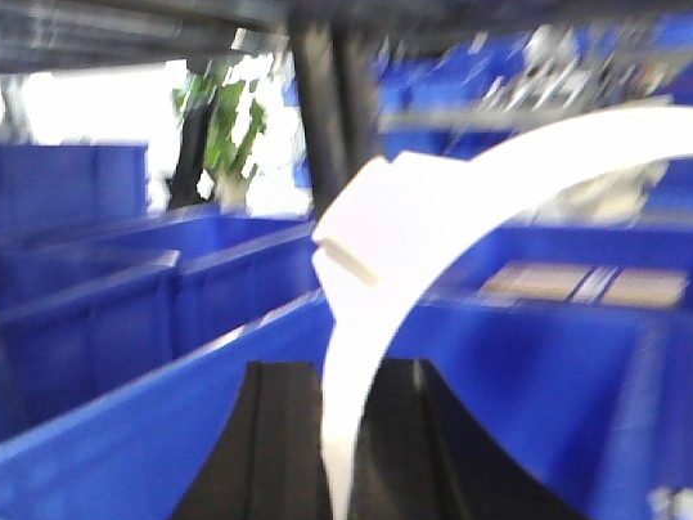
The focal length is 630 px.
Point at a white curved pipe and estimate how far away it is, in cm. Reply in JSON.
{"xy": [409, 214], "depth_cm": 10.2}
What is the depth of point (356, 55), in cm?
89.2
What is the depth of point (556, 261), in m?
0.964
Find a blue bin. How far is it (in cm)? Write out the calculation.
Pixel: (16, 188)
Edges: (45, 146), (45, 229)
Apparent size = 229 - 146 = 83 px
Physical size ≈ 16.2 cm
Distance from the camera = focal length × physical size / apparent size = 630 × 16.2 / 83 = 123.0 cm
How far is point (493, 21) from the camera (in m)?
0.935
